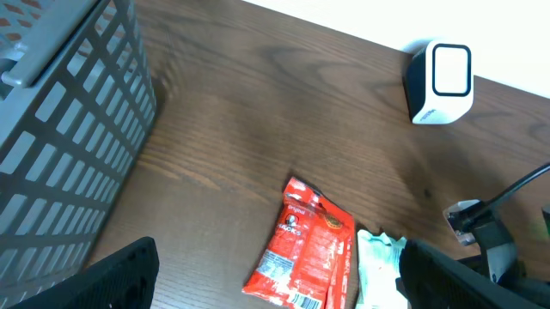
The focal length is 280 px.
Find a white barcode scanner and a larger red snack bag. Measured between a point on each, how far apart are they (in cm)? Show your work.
White barcode scanner: at (438, 80), depth: about 44.5 cm
Larger red snack bag: at (298, 279), depth: about 36.1 cm
Gap across the image: about 36.5 cm
Depth gap = 44.5 - 36.1 = 8.4 cm
Distance = sqrt(gap across the image^2 + depth gap^2) = sqrt(36.5^2 + 8.4^2) = 37.5 cm
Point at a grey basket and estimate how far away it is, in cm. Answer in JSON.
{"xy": [79, 103], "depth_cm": 20.8}
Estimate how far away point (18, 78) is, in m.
0.147
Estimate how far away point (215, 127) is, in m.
0.440
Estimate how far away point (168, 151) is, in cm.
41.7
